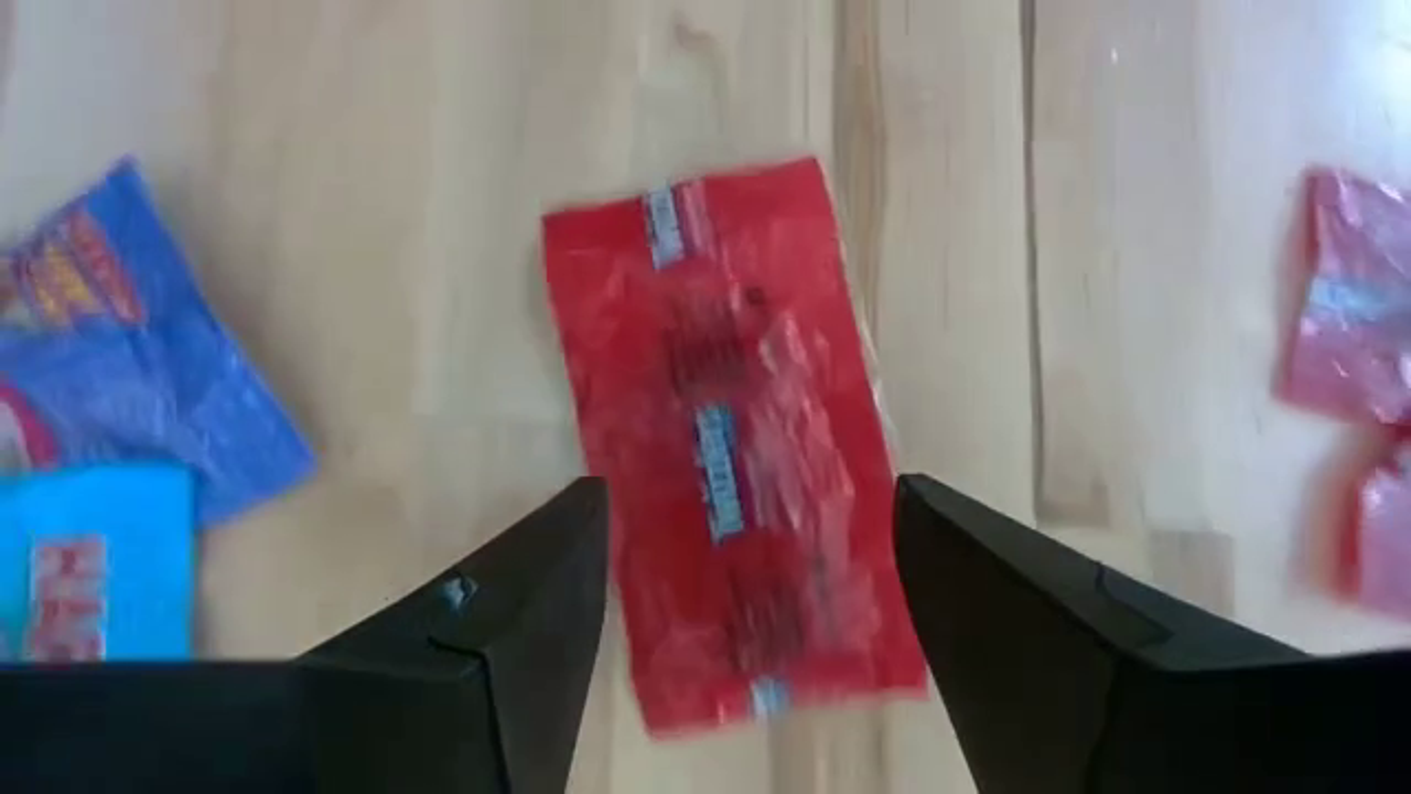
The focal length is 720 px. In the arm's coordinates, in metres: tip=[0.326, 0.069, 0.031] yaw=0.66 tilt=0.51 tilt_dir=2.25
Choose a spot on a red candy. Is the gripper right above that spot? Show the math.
Red candy: at (728, 442)
Where the gripper would land: (757, 512)
Gap right in the picture ≈ -0.006 m
Gap up in the picture ≈ 0.014 m
Picture right, in the arm's axes = (cos(yaw), sin(yaw)) = (cos(0.66), sin(0.66)) = (0.790, 0.613)
Picture up, in the arm's axes = (-sin(yaw), cos(yaw)) = (-0.613, 0.790)
Move = gap right × picture right + gap up × picture up = -0.006 × (0.790, 0.613) + 0.014 × (-0.613, 0.790) = (-0.013, 0.007) m
Target = tip + move = (0.326, 0.069) + (-0.013, 0.007) = (0.313, 0.076) m
Distance to move = √((-0.013)² + 0.007²) = 0.015 m
Lined up (within 0.02 m)? 0.015 < 0.02, so yes
